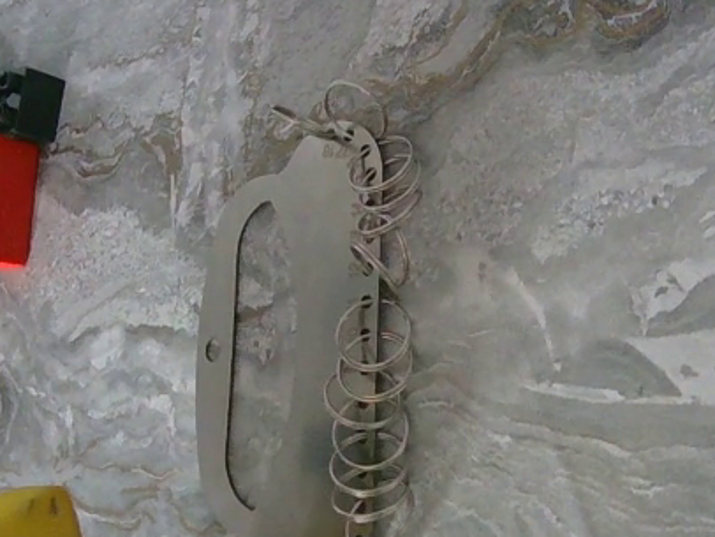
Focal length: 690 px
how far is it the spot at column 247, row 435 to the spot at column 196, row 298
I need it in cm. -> approx. 5.7cm
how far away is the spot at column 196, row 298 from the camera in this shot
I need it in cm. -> approx. 26.4cm
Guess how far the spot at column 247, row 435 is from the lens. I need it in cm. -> approx. 23.9cm
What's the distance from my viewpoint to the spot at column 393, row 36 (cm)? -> approx. 22.3cm
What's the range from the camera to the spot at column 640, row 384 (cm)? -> approx. 16.3cm
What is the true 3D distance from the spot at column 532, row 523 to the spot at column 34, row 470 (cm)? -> approx. 23.3cm
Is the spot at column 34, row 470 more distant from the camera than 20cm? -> yes
